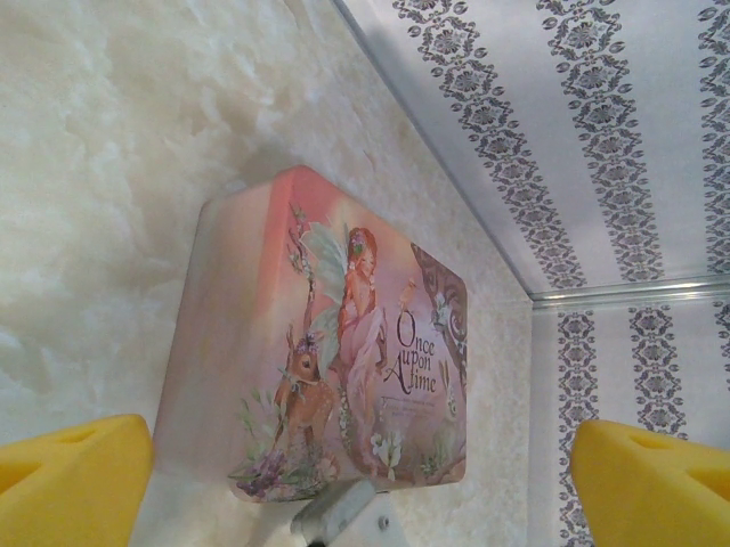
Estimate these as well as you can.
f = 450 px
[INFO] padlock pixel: not in frame
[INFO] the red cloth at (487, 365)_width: not visible
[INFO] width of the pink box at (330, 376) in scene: 17.9 cm
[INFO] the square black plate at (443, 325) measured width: not in frame
